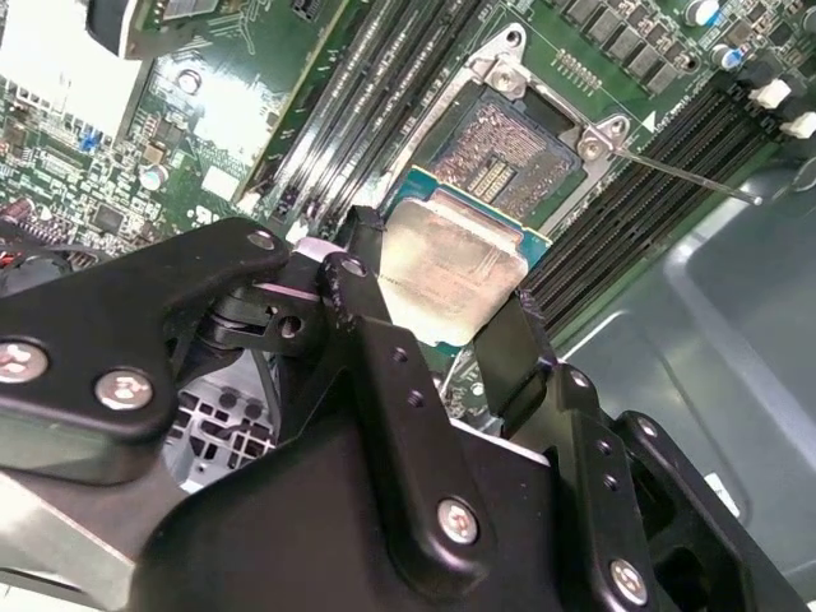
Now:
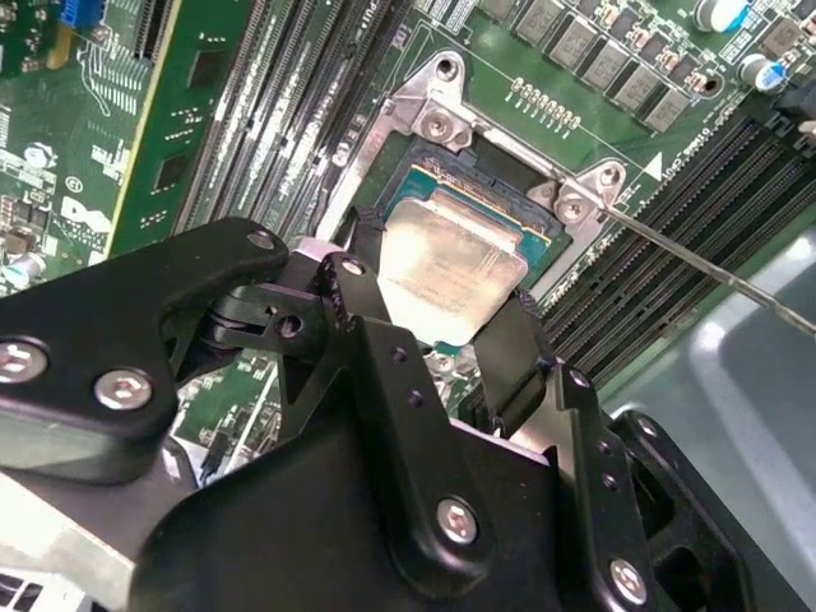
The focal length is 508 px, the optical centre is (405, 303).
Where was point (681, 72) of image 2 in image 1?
[673, 53]
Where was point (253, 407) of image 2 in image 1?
hidden
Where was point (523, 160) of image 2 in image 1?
[559, 109]
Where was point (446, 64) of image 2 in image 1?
[513, 35]
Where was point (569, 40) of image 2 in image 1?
[602, 23]
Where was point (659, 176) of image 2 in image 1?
[652, 129]
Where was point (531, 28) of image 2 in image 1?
[576, 13]
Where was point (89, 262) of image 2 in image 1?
[208, 175]
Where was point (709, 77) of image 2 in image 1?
[691, 58]
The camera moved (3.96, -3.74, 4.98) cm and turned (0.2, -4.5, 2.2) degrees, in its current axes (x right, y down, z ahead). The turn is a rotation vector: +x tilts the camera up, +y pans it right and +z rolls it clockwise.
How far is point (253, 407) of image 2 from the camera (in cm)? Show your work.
In image 1: hidden, so can't triangulate
Depth by eye ≈ 21.2 cm
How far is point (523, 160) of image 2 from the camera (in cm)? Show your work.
In image 1: (559, 109)
Lens distortion: small
Without the rotation = (559, 109) rotated by (-0.2, 4.5, -2.2) degrees = (596, 99)
Parallax in x = 596 - 523 = 73 px
Pixels from centre = 596 - 405 = 191 px
Depth = (focal length * move right - pixels from centre * move ahead) / parallax = (508 * 3.96 - 191 * 4.98) / 73 = (2011.68 - 951.18) / 73 = 1060.5 / 73 = 14.5 cm
